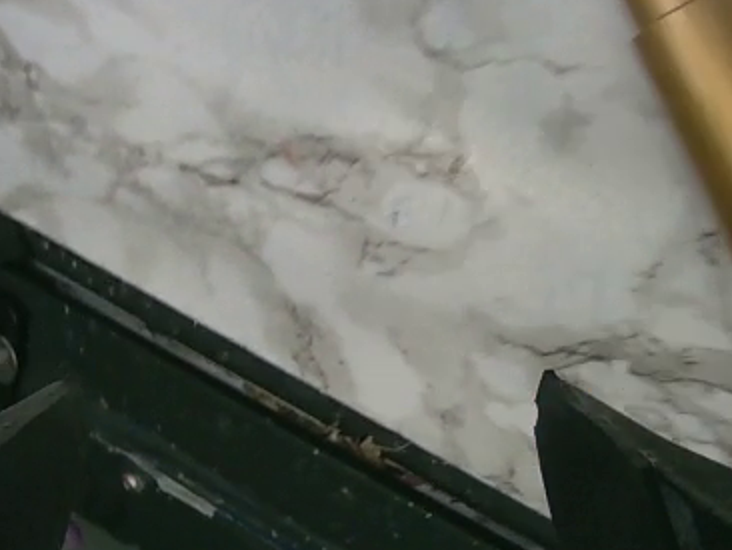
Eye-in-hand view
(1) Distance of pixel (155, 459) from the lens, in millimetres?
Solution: 395
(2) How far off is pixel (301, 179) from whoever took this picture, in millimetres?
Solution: 310
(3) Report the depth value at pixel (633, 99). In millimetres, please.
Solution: 249
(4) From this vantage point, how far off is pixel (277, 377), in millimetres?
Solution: 353
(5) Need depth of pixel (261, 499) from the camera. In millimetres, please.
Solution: 372
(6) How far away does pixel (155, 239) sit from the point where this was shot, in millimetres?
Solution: 351
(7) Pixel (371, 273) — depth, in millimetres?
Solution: 309
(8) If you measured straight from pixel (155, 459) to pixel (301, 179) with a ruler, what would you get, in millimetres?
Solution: 177
